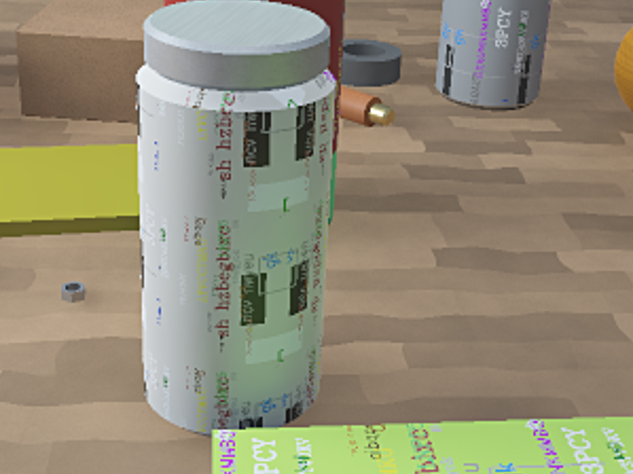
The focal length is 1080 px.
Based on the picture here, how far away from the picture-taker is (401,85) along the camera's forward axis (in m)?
0.78

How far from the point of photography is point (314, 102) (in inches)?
13.91

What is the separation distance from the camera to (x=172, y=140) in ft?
1.15

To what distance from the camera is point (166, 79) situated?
1.154ft

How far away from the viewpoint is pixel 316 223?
0.38m

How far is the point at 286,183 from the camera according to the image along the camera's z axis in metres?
0.36

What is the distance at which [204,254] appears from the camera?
1.198 ft

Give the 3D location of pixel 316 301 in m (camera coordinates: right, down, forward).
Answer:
(0.000, 0.023, 0.394)

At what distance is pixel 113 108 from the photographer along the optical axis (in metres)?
0.68

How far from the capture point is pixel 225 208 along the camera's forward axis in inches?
14.03
